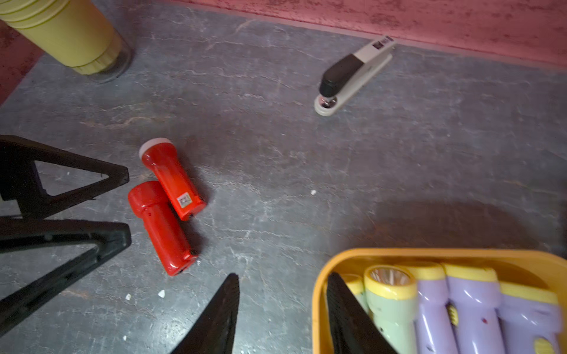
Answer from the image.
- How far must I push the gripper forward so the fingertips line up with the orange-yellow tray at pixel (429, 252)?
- Around 75 mm
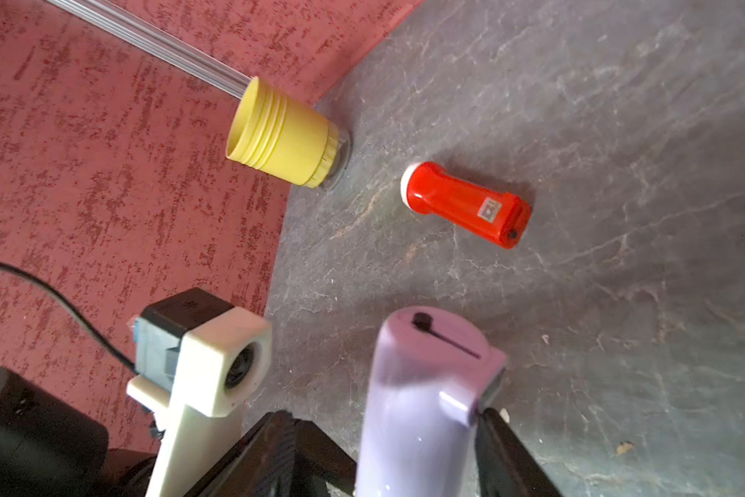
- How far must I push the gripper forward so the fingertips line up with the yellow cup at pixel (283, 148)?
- Around 416 mm
